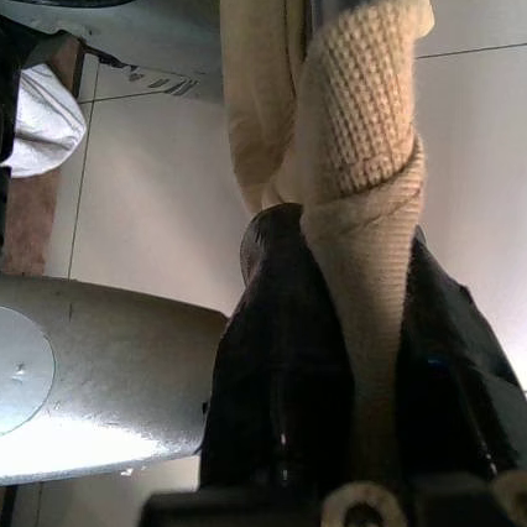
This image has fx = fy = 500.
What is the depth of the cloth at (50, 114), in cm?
87.9
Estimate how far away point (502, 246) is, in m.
0.700
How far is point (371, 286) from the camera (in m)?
0.061
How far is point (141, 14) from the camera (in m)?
0.268
